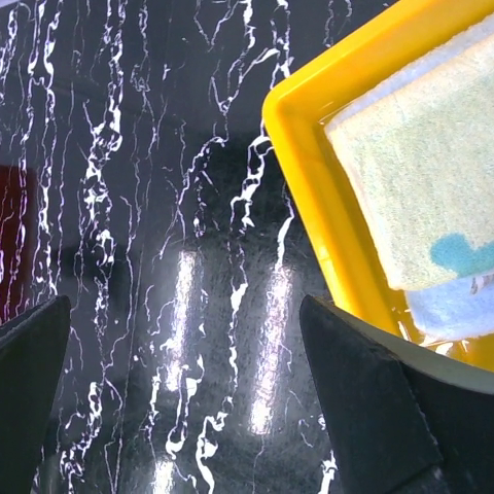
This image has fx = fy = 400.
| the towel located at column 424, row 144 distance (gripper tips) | 189 mm |
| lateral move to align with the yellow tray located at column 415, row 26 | Right: 137 mm |
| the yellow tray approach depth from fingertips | 173 mm |
